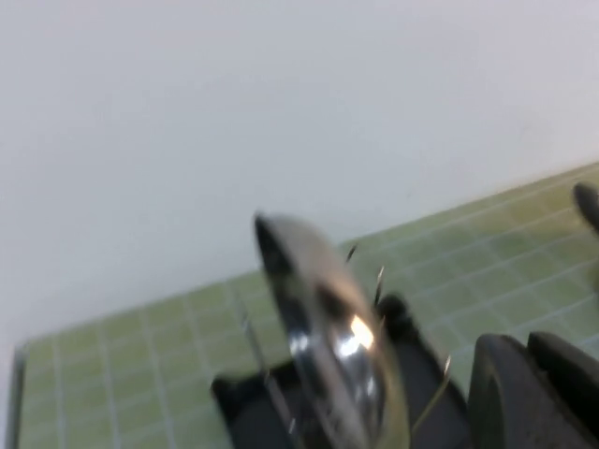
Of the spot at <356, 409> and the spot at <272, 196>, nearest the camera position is the spot at <356, 409>.
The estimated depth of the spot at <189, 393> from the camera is 56 centimeters.
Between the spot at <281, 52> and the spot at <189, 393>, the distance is 34 centimeters.
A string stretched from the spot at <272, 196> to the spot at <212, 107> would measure 13 centimeters.
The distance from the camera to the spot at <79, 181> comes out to 53 centimeters.
